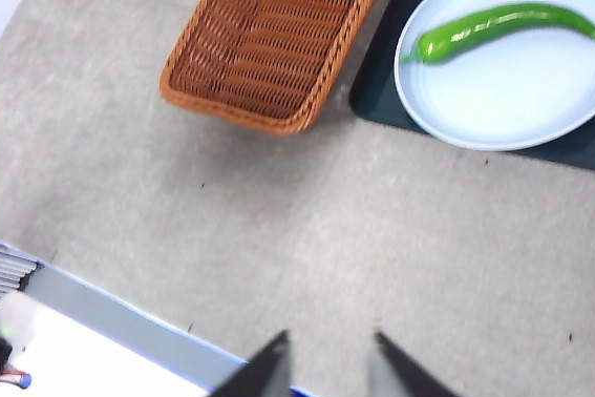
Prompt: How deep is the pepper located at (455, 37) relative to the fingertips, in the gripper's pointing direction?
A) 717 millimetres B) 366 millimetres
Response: B)

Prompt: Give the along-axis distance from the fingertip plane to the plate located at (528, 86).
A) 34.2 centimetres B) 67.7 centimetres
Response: A)

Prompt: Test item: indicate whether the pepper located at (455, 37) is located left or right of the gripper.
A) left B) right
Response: B)

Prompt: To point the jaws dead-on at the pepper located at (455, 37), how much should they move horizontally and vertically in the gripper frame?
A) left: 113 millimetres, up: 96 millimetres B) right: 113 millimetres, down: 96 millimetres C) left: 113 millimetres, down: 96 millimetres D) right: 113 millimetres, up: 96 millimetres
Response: D)

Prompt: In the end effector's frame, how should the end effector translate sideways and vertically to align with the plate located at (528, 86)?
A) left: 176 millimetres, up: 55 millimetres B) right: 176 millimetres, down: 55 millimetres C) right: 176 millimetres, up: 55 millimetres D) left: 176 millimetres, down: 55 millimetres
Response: C)

